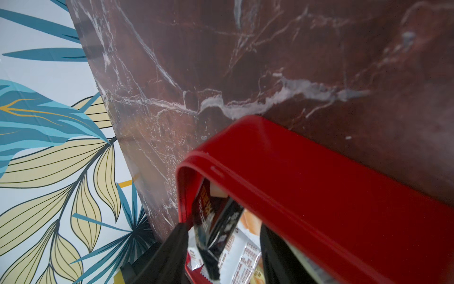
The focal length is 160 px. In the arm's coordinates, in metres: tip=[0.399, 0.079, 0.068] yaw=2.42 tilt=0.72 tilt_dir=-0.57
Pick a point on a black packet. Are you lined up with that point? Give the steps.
Black packet: at (216, 221)
Spot straight below the gripper: (224, 230)
Offset right in the picture ≈ -0.005 m
Offset up in the picture ≈ 0.003 m
Picture right, in the arm's axes = (cos(yaw), sin(yaw)) = (cos(2.42), sin(2.42)) = (-0.751, 0.661)
Picture up, in the arm's axes = (-sin(yaw), cos(yaw)) = (-0.661, -0.751)
Move = offset right · picture right + offset up · picture up = -0.005 · (-0.751, 0.661) + 0.003 · (-0.661, -0.751) = (0.002, -0.006) m
Goal = tip + move = (0.399, 0.079) + (0.002, -0.006) = (0.401, 0.073) m
Length of the move = √(0.002² + (-0.006)²) = 0.006 m
Lined up (within 0.02 m)? 0.006 < 0.02, so yes
